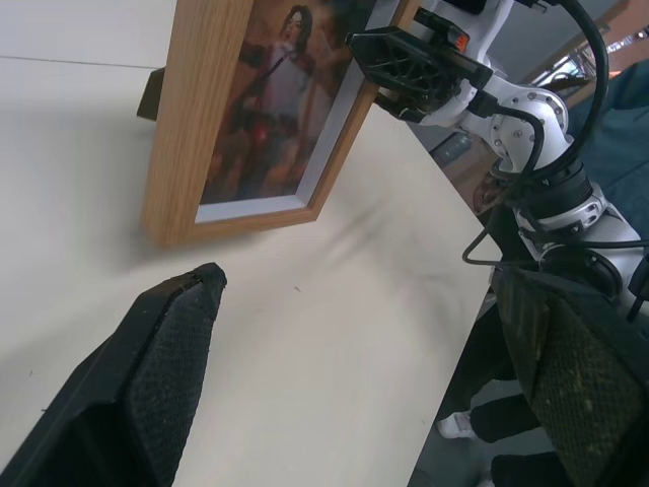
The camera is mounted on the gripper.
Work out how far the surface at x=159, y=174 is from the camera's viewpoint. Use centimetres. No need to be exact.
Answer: 19
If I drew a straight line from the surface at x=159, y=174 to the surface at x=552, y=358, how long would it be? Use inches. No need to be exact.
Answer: 7
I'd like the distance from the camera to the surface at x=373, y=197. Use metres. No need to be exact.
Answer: 0.47
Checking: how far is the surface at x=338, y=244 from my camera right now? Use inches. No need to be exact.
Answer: 15
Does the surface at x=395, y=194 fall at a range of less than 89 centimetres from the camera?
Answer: Yes
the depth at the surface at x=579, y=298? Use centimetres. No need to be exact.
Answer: 7
